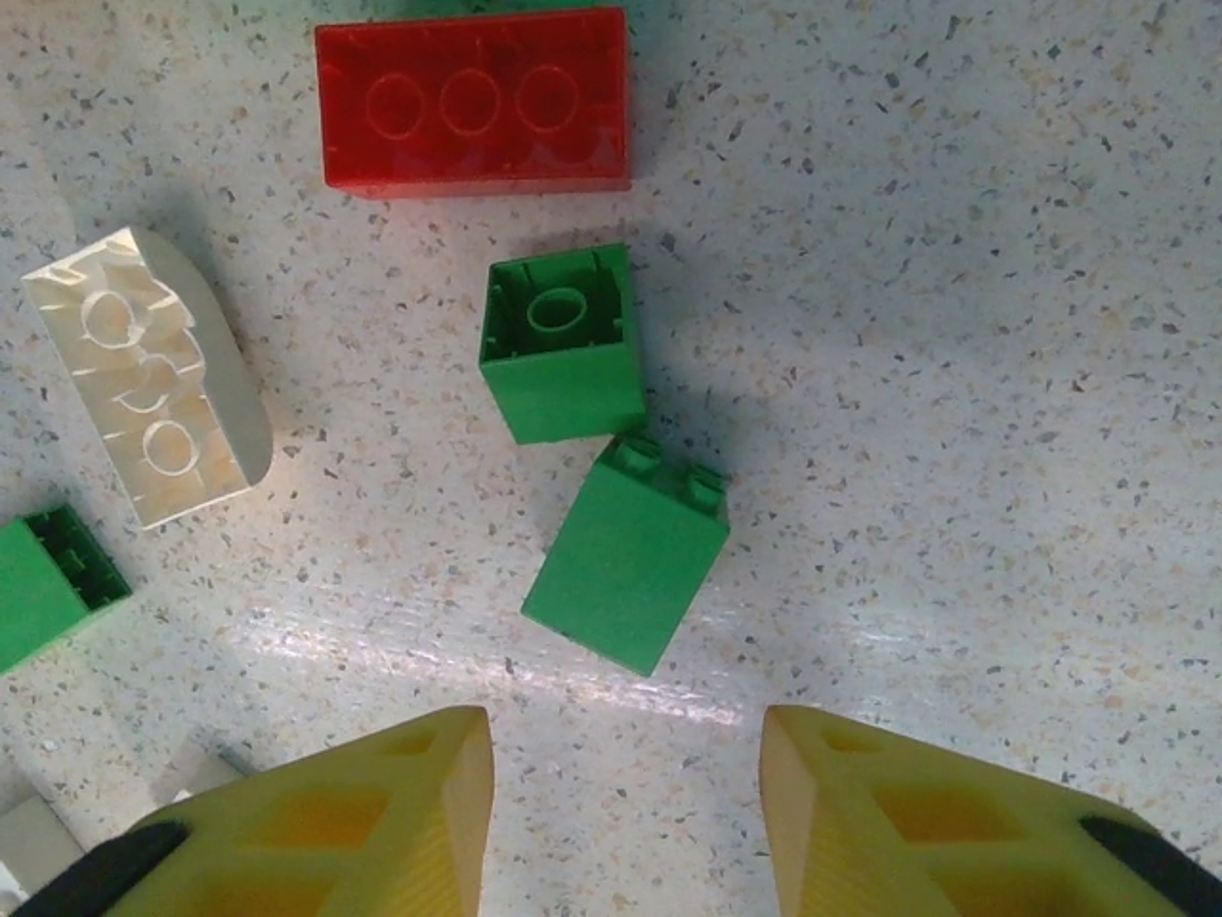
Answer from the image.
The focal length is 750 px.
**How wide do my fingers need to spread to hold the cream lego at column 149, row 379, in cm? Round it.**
around 4 cm

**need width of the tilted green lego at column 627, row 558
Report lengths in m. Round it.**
around 0.03 m

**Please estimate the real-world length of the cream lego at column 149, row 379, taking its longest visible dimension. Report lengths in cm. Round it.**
around 6 cm

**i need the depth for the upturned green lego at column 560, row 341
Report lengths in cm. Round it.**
around 16 cm

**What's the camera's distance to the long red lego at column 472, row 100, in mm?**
around 152 mm

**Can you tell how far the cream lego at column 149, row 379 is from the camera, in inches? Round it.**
around 7 in

